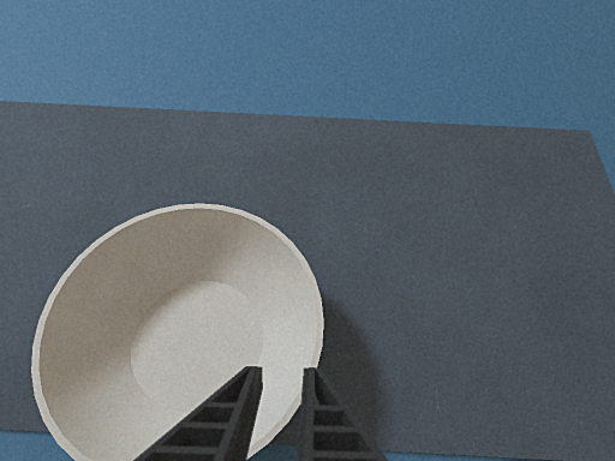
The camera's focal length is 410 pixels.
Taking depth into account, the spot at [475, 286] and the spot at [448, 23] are 25 cm apart.
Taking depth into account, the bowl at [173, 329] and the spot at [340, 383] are 9 cm apart.
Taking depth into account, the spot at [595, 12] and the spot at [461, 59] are 15 cm apart.
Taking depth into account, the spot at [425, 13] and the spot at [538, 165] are 18 cm apart.
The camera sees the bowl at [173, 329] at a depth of 22 cm.
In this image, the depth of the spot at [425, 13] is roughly 37 cm.
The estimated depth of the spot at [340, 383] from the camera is 21 cm.
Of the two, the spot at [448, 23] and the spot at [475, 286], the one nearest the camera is the spot at [475, 286].
